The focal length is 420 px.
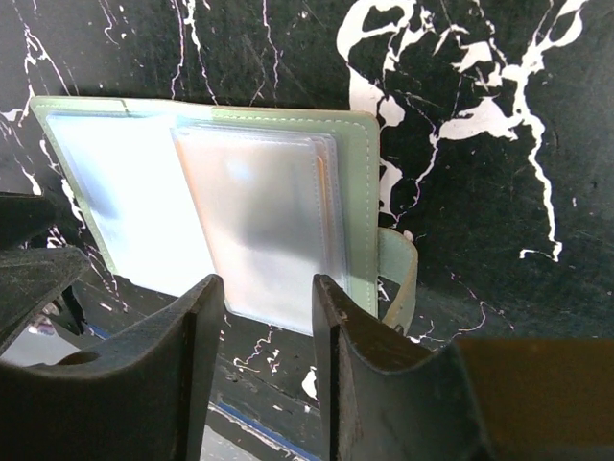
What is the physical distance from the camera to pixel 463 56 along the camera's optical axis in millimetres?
104

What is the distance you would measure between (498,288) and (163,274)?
15.9 centimetres

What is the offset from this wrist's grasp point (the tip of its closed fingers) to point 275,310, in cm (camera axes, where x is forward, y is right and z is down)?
(3.9, 0.1, 1.7)

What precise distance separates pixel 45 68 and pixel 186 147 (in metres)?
0.08

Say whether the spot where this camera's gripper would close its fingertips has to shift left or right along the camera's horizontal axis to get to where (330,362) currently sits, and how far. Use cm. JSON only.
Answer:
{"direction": "right", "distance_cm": 2.0}

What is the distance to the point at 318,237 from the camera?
0.500ft

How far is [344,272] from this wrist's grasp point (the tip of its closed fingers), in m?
0.03

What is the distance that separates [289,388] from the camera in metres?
0.24

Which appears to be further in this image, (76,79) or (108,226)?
(108,226)

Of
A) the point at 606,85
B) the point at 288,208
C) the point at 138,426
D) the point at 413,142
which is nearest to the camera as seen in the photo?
the point at 138,426

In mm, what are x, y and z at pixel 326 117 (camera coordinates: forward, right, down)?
(127, 6, -34)

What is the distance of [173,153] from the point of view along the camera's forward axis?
0.533 feet

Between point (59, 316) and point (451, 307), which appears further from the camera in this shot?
point (59, 316)

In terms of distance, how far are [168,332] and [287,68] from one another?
0.08 m

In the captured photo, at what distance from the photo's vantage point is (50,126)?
0.19m

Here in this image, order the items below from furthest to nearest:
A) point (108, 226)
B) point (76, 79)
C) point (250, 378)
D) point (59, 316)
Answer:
point (59, 316) > point (250, 378) > point (108, 226) > point (76, 79)

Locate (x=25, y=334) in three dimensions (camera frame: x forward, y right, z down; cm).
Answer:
(44.7, -31.7, 11.7)

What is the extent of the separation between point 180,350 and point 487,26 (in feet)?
0.33

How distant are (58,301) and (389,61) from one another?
33.8cm

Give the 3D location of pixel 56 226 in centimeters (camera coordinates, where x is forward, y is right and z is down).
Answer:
(26.2, -16.4, -0.3)

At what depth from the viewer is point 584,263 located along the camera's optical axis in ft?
0.39

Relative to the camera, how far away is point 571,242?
11.9 cm

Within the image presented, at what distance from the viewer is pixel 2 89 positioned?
200 millimetres

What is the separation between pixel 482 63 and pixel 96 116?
0.15 meters

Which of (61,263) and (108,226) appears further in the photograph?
(108,226)

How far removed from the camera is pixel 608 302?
124mm

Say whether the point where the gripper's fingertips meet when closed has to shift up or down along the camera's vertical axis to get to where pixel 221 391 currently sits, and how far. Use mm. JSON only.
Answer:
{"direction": "down", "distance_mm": 97}
